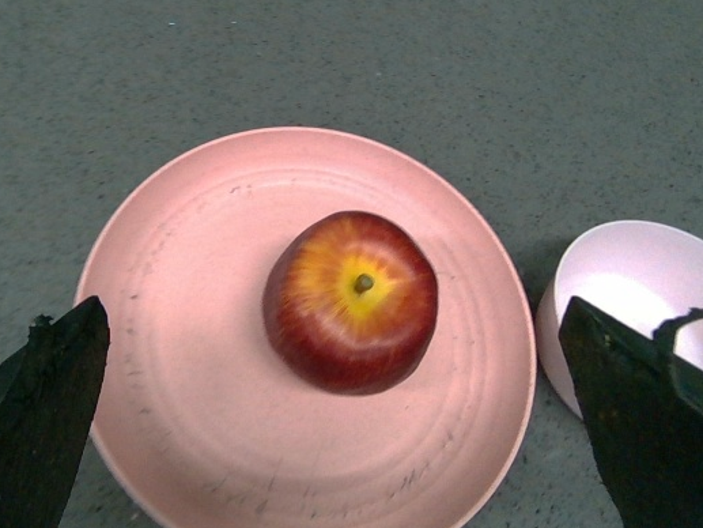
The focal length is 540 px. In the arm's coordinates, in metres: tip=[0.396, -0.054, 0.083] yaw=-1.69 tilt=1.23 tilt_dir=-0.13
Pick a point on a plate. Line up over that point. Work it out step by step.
Plate: pixel (219, 441)
Where the gripper would land: (277, 522)
Error right in the image ≈ -0.027 m
Error up in the image ≈ 0.032 m
Image right, in the arm's axes = (cos(yaw), sin(yaw)) = (cos(-1.69), sin(-1.69)) = (-0.119, -0.993)
Image up, in the arm's axes = (-sin(yaw), cos(yaw)) = (0.993, -0.119)
Move = error right × image right + error up × image up = -0.027 × (-0.119, -0.993) + 0.032 × (0.993, -0.119) = (0.035, 0.023) m
Target = tip + move = (0.396, -0.054) + (0.035, 0.023) = (0.431, -0.031) m
Distance to move = √(0.035² + 0.023²) = 0.042 m
Lined up before the move (within 0.02 m)? 0.042 ≥ 0.02, so no
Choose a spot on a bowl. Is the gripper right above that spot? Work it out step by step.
Bowl: pixel (646, 271)
Where the gripper would land: (277, 522)
Error right in the image ≈ 0.208 m
Error up in the image ≈ 0.125 m
Image right, in the arm's axes = (cos(yaw), sin(yaw)) = (cos(-1.69), sin(-1.69)) = (-0.119, -0.993)
Image up, in the arm's axes = (-sin(yaw), cos(yaw)) = (0.993, -0.119)
Move = error right × image right + error up × image up = 0.208 × (-0.119, -0.993) + 0.125 × (0.993, -0.119) = (0.099, -0.221) m
Target = tip + move = (0.396, -0.054) + (0.099, -0.221) = (0.495, -0.275) m
Distance to move = √(0.099² + (-0.221)²) = 0.242 m
Lined up (within 0.02 m)? 0.242 ≥ 0.02, so no
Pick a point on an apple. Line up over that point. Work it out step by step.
Apple: pixel (352, 290)
Where the gripper would land: (277, 522)
Error right in the image ≈ 0.026 m
Error up in the image ≈ 0.070 m
Image right, in the arm's axes = (cos(yaw), sin(yaw)) = (cos(-1.69), sin(-1.69)) = (-0.119, -0.993)
Image up, in the arm's axes = (-sin(yaw), cos(yaw)) = (0.993, -0.119)
Move = error right × image right + error up × image up = 0.026 × (-0.119, -0.993) + 0.070 × (0.993, -0.119) = (0.066, -0.034) m
Target = tip + move = (0.396, -0.054) + (0.066, -0.034) = (0.462, -0.088) m
Distance to move = √(0.066² + (-0.034)²) = 0.074 m
Lined up before the move (within 0.02 m)? 0.074 ≥ 0.02, so no
